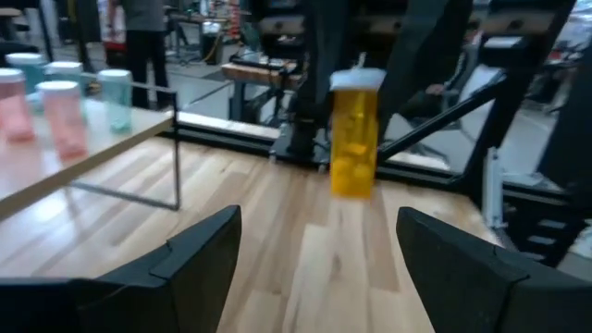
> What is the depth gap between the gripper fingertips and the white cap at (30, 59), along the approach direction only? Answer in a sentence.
For the fingertips to be even with the white cap at (30, 59), the arm must advance 23.6 centimetres.
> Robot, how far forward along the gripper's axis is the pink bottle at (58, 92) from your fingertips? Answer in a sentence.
Projected onto the approach axis, the distance from the fingertips to the pink bottle at (58, 92) comes to 14.7 centimetres.
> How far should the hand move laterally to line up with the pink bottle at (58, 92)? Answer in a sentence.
Taken left-right from the claw, the pink bottle at (58, 92) is located 20.2 centimetres to the left.
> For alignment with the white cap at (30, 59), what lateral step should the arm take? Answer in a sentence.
For the fingers to line up with the white cap at (30, 59), the hand should shift 29.4 centimetres to the left.
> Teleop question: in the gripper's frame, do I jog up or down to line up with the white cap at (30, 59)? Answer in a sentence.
To aim directly at the white cap at (30, 59), the end effector must shift, in its own frame, up.
